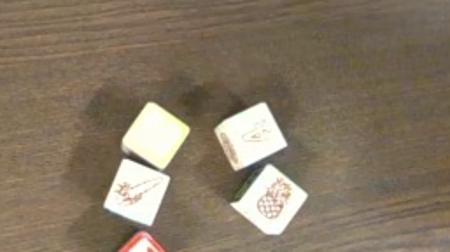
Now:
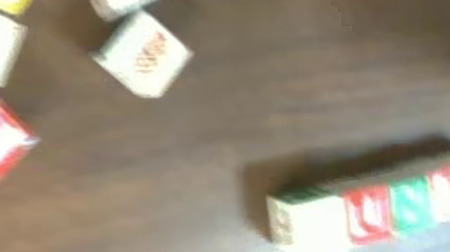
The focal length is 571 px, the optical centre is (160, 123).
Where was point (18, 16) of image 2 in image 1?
[164, 168]
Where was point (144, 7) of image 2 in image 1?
[270, 161]
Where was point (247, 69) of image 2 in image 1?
[363, 208]
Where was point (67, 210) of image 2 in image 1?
out of view
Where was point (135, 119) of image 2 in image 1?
out of view
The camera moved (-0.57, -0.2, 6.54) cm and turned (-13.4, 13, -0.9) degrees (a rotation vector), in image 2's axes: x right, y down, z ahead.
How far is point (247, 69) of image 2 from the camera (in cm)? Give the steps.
Match in image 1: (363, 208)
Lens distortion: small
Corrected for the turn = (363, 208) rotated by (13.4, -13, 0.9) degrees = (224, 74)
Disparity in x = 224 − 247 = -23 px
Pixels from centre = 224 − 160 = 64 px
Depth = (focal length × move right − pixels from centre × move ahead) ÷ disparity = (571 × (-0.57) − 64 × 6.54) ÷ (-23) = (-325.47 − 418.56) ÷ (-23) = -744.03 ÷ (-23) = 32.3 cm
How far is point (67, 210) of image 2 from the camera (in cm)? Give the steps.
Match in image 1: out of view, so can't triangulate
Estimated depth ≈ 29.9 cm
